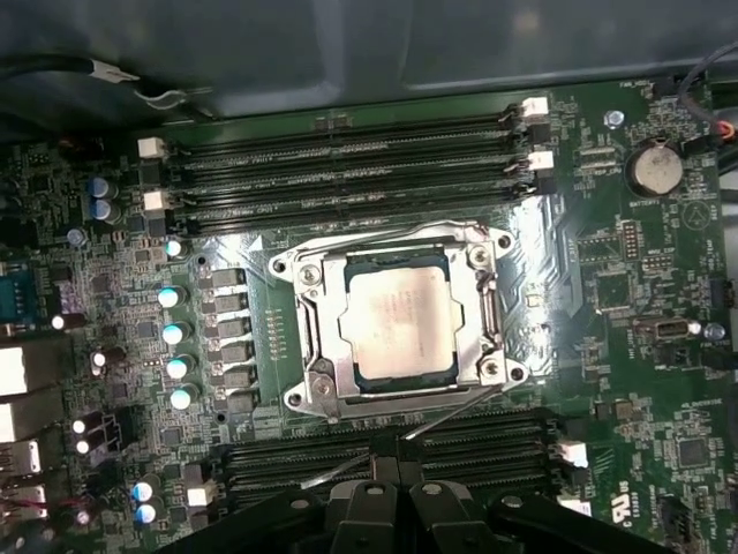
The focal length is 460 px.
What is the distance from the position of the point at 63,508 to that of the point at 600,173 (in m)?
0.264

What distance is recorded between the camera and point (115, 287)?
191 millimetres

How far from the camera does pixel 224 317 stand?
19.1 cm

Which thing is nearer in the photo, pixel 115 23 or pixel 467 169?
pixel 115 23

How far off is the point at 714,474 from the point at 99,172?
11.69 inches

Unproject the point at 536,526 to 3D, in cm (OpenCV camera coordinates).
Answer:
(3.7, 5.4, 10.1)

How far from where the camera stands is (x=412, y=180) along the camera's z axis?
7.53 inches

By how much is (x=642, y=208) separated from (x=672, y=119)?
0.040 m

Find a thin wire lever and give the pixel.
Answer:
(461, 409)

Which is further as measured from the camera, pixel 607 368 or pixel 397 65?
pixel 607 368

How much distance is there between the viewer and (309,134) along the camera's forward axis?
0.618 feet

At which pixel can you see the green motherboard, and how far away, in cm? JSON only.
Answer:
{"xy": [600, 347], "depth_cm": 19.7}

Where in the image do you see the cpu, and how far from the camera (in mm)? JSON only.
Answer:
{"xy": [397, 323], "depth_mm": 186}

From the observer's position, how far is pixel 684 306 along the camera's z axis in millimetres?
197

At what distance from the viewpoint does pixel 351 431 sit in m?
0.194

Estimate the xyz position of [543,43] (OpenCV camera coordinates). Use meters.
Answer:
(0.061, -0.083, 0.158)

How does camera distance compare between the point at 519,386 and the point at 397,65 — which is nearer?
the point at 397,65

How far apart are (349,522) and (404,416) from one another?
0.101 metres

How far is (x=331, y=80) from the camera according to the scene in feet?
0.565

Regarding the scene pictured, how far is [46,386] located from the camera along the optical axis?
17.9 cm
